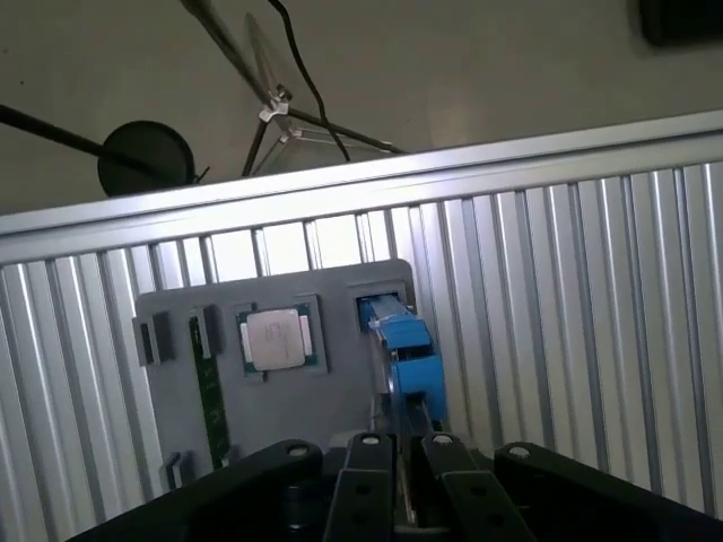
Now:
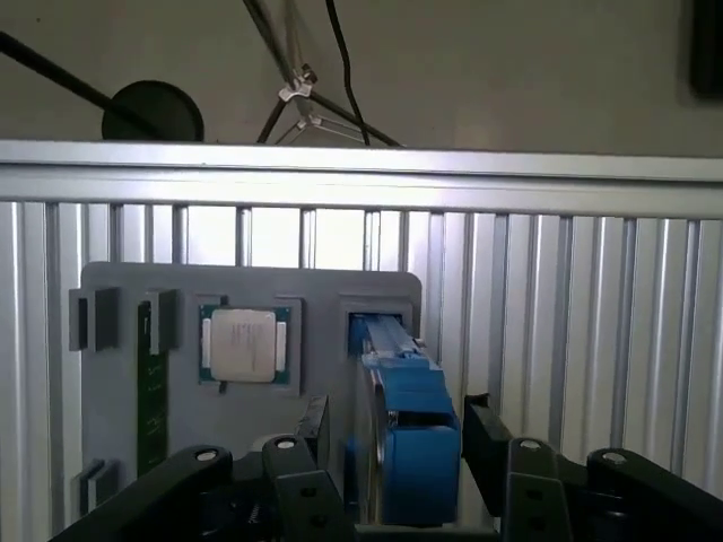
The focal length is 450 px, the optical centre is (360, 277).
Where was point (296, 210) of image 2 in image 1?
[299, 223]
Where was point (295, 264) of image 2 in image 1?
[306, 268]
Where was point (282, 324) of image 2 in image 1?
[304, 317]
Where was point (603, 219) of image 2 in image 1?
[551, 188]
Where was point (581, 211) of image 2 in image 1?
[531, 184]
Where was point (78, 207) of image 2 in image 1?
[122, 251]
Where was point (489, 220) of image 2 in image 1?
[457, 205]
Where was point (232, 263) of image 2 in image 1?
[254, 275]
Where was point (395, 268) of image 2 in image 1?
[388, 256]
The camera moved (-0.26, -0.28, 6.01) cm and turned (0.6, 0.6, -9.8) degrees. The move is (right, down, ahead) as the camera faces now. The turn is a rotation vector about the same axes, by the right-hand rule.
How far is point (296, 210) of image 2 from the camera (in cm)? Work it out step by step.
Match in image 1: (299, 223)
Lens distortion: small
Corrected for the turn = (299, 223) rotated by (-0.6, -0.6, 9.8) degrees = (304, 218)
Shift in x = 304 - 296 = 8 px, too small to triangulate
Estimated depth ≈ 27.6 cm
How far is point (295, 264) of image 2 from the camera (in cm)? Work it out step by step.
Match in image 1: (306, 268)
Lens distortion: small
Corrected for the turn = (306, 268) rotated by (-0.6, -0.6, 9.8) degrees = (303, 263)
Shift in x = 303 - 295 = 8 px, too small to triangulate
Estimated depth ≈ 27.5 cm
